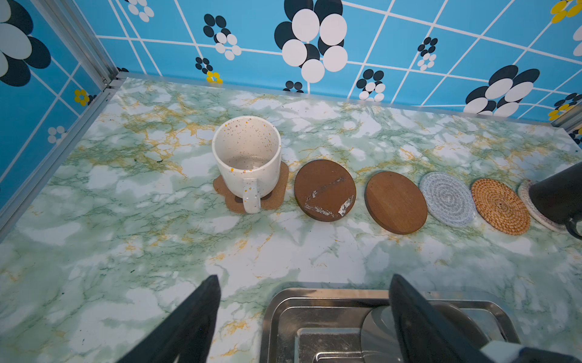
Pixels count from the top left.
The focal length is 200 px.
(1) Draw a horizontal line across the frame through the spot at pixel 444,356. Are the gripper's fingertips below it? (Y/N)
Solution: N
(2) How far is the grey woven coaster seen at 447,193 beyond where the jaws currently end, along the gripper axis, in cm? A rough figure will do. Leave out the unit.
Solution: 26
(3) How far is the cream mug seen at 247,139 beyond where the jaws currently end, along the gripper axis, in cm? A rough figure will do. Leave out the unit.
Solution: 25
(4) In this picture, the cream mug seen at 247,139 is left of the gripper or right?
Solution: left
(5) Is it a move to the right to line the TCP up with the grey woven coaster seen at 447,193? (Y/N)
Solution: Y
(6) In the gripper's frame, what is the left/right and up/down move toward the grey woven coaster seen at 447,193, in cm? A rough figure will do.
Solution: 27 right, 12 down
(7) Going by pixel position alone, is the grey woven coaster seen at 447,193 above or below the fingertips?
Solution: above
